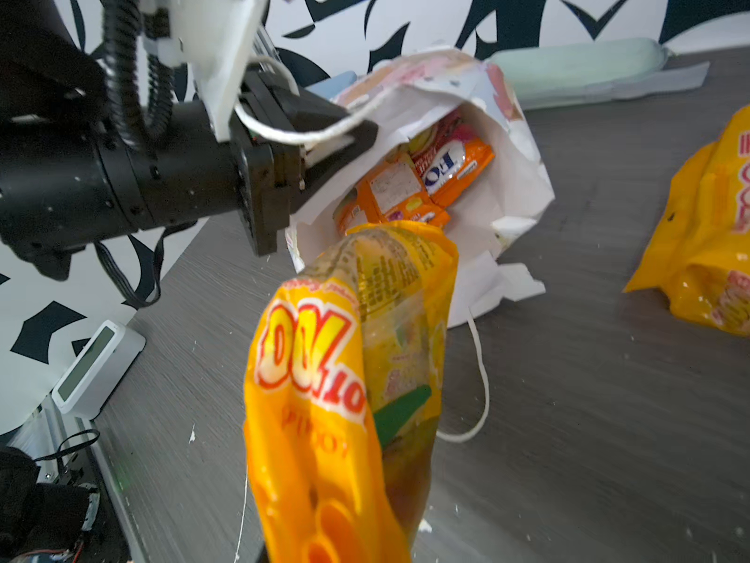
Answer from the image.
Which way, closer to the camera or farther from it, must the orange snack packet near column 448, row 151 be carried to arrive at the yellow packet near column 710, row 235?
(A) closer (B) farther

A

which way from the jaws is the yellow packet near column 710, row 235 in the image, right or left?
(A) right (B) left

A

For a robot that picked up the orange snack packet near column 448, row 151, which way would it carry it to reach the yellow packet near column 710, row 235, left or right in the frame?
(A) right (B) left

A

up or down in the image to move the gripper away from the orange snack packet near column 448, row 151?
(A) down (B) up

A

